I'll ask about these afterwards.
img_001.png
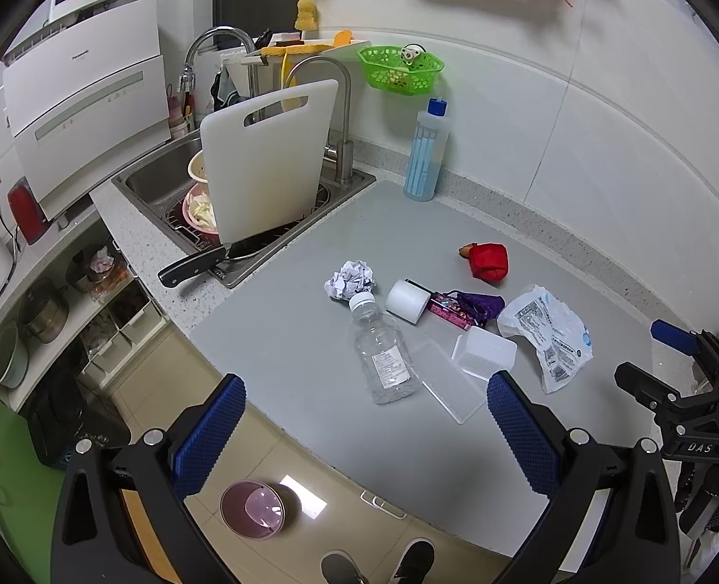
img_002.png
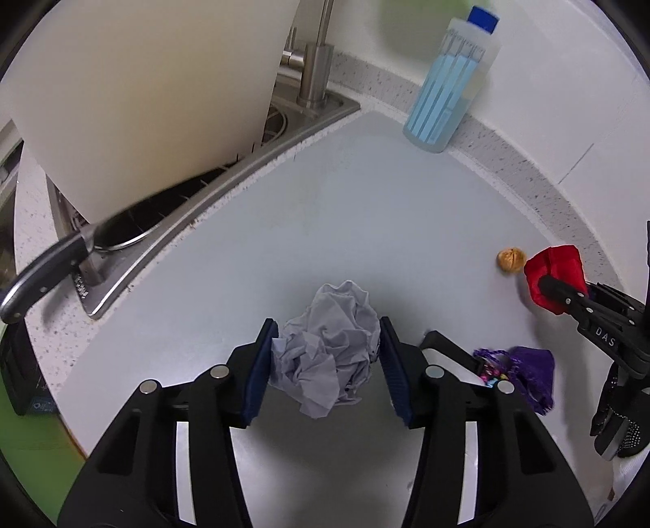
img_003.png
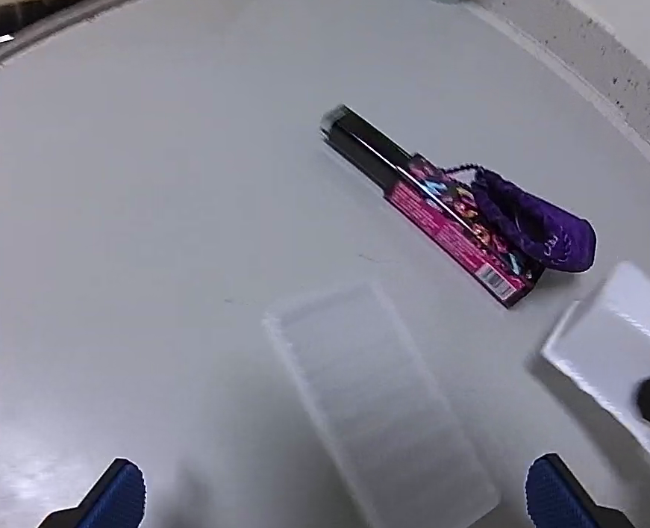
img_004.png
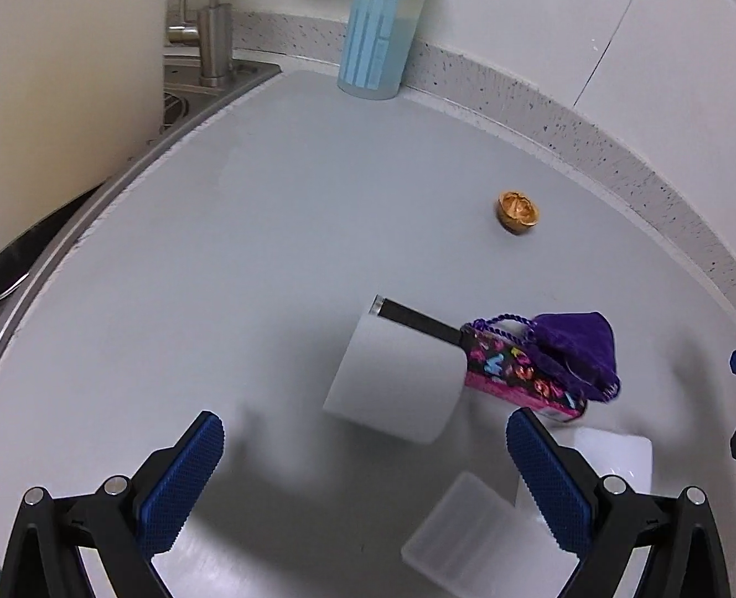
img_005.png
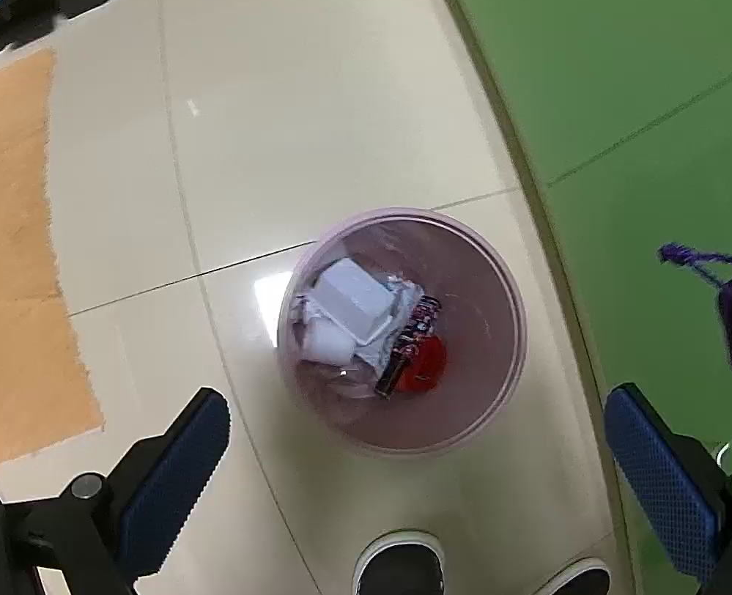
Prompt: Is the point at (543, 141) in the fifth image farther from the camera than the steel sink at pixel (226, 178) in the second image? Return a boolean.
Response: true

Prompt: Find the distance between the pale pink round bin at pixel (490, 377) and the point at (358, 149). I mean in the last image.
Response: 13.9 inches

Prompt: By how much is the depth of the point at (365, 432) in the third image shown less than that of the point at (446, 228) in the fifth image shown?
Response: 8.3 inches

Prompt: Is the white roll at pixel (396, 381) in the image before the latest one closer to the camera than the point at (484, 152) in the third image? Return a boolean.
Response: true

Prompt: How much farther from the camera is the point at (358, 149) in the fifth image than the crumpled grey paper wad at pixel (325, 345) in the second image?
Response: 19.4 inches

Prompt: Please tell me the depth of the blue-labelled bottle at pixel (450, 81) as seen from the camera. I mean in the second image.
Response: 7.6 inches

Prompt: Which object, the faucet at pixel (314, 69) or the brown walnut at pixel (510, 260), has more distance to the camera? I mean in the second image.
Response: the faucet

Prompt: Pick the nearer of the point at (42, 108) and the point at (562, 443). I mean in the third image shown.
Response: the point at (562, 443)

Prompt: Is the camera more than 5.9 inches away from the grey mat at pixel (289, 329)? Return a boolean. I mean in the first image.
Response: true

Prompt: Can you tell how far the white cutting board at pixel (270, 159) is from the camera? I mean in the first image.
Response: 15.3 inches

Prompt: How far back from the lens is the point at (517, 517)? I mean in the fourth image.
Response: 5.2 inches

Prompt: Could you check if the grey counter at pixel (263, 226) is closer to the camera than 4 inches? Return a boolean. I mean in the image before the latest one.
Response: false

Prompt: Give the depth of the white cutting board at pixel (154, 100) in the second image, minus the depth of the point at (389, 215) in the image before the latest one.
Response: -3.7 inches

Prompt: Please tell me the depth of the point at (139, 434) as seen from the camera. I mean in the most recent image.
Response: 20.2 inches

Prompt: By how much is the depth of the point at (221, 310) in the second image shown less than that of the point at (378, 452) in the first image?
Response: 4.6 inches

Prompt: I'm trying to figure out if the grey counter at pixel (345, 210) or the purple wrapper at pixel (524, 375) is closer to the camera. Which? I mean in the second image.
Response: the purple wrapper

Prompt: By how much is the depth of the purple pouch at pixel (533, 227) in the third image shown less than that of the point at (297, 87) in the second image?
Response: 5.0 inches

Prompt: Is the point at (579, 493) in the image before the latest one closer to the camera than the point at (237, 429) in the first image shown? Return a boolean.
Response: true

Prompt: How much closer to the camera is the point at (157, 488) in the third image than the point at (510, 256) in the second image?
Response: 2.6 inches

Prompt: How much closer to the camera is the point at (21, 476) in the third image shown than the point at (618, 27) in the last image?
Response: 7.9 inches

